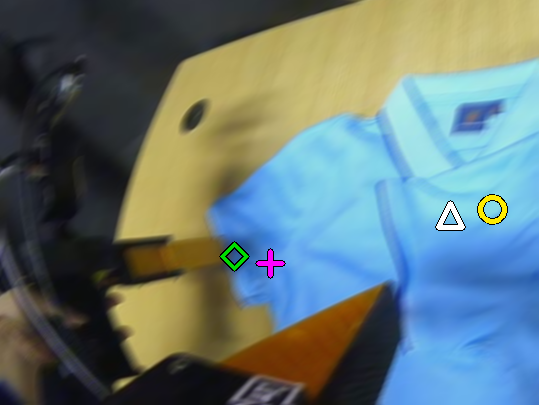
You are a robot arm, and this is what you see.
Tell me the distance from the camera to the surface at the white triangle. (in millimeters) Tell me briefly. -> About 279 mm from the camera.
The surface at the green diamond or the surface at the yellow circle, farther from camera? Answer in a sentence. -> I think the surface at the green diamond.
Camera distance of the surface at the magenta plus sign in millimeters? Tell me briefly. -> 391 mm or so.
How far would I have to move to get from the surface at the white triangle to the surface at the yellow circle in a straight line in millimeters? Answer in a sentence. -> The distance is about 32 mm.
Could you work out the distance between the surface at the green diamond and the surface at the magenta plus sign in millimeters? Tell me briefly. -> Around 52 mm, point to point.
